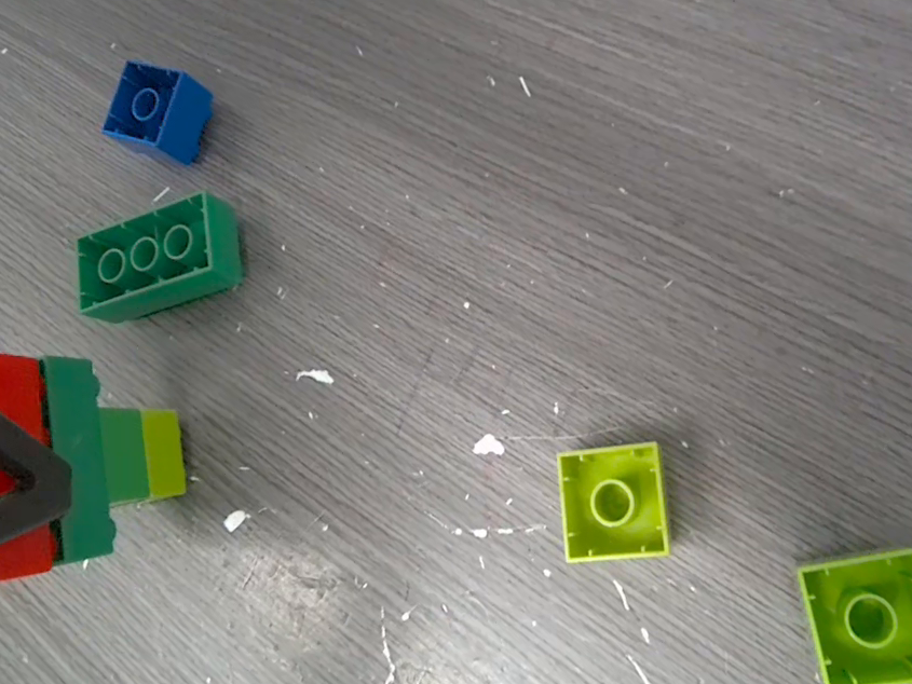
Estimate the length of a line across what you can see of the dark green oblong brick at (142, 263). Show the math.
Real size ≈ 7.0 cm
Edges: (78, 284), (240, 233)
Size in the image = √((240 - 78)² + (284 - 233)²) = 170 px
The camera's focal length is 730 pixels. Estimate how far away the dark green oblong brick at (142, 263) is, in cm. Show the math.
Depth = focal length · real size / size in the image = 730 · 7.0 / 170 = 30.1 cm
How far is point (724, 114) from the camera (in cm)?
25.4
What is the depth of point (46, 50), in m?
0.355
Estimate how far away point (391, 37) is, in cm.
29.9
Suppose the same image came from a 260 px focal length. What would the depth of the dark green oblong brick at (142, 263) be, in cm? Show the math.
Depth = focal length · real size / size in the image = 260 · 7.0 / 170 = 10.7 cm
